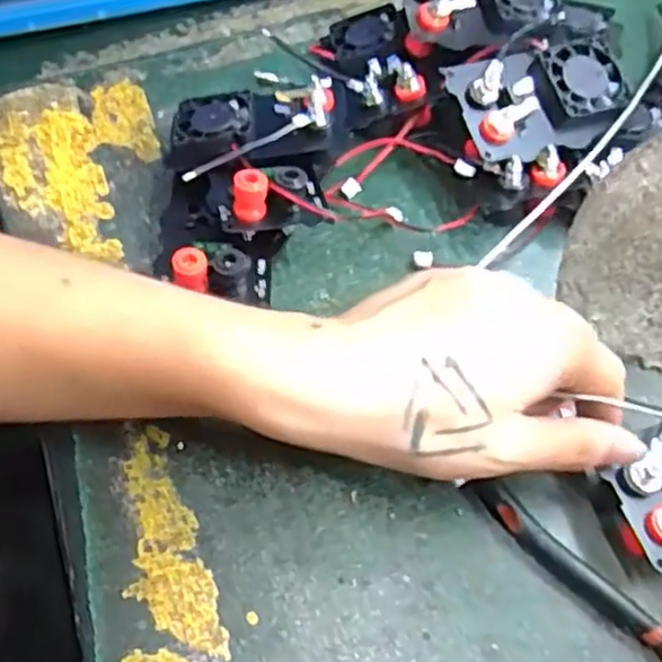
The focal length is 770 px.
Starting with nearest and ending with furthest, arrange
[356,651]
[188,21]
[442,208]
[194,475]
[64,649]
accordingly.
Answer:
[356,651] < [194,475] < [64,649] < [442,208] < [188,21]

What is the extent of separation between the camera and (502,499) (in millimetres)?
322

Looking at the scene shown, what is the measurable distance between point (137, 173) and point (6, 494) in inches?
7.31

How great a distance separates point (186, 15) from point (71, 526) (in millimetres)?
328

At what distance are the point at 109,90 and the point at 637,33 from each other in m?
0.314

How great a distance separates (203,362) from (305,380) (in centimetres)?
3.7

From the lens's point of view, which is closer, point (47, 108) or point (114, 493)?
point (114, 493)

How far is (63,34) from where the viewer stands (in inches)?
18.44

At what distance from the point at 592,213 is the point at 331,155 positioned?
0.141m

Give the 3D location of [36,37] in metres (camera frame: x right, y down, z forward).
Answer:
(-0.183, -0.182, 0.465)

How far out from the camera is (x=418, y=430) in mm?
272

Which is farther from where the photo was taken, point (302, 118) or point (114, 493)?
point (302, 118)

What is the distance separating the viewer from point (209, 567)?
1.025ft

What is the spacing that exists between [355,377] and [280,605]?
0.105 metres

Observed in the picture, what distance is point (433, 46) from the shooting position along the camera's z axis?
421mm

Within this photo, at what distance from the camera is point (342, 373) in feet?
0.901

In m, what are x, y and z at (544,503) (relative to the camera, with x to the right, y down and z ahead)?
(0.090, 0.074, 0.335)

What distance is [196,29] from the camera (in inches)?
18.86

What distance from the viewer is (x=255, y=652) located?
0.297m

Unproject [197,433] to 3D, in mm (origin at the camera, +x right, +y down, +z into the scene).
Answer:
(-61, 47, 342)

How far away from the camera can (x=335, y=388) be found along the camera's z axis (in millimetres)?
273

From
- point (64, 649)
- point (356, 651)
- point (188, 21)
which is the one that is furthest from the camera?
point (188, 21)

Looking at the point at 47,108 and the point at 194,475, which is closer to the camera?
the point at 194,475
